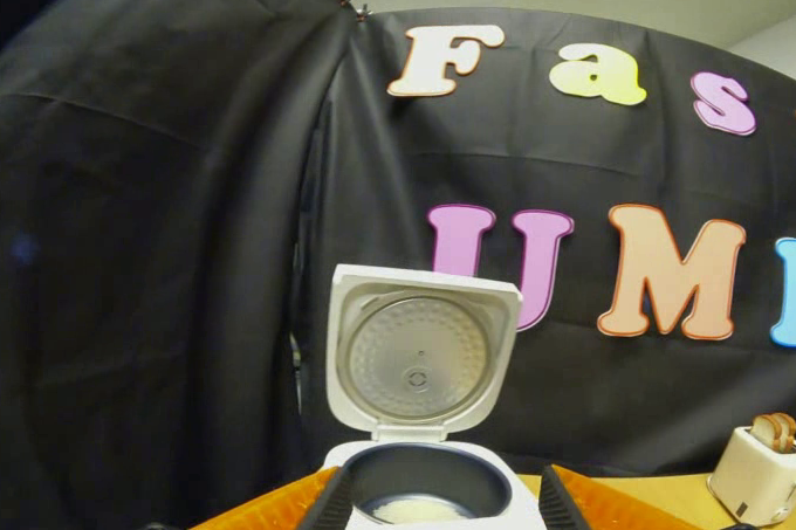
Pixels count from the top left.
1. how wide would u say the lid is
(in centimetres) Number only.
22.8
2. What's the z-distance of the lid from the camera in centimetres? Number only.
45.1
